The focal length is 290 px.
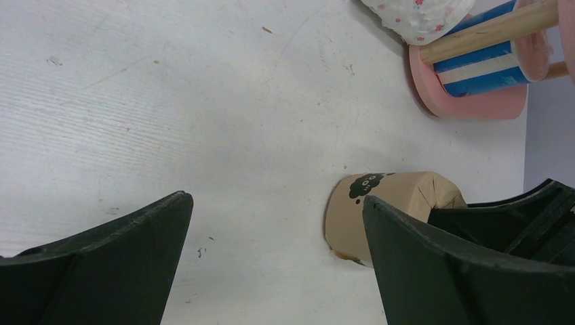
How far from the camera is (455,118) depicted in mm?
522

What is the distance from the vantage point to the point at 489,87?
407 millimetres

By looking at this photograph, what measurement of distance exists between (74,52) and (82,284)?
221 mm

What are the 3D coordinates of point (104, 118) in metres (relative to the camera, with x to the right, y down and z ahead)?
(-0.144, -0.038, 0.232)

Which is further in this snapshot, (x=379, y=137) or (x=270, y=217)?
(x=379, y=137)

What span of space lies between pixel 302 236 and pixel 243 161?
0.364 feet

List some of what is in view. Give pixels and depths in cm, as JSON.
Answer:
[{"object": "brown roll", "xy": [397, 191], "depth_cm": 27.7}]

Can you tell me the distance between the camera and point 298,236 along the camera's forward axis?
33.2 cm

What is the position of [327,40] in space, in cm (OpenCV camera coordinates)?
(5.2, -15.5, 36.1)

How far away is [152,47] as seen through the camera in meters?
0.25

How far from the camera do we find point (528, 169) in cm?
69.2

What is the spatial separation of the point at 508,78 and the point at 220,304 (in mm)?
444

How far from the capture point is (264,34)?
0.31 meters

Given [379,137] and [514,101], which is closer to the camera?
[379,137]

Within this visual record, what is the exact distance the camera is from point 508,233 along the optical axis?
251 millimetres

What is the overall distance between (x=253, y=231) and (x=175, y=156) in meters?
0.11

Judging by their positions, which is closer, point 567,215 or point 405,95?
point 567,215

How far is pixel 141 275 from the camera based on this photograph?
0.328 ft
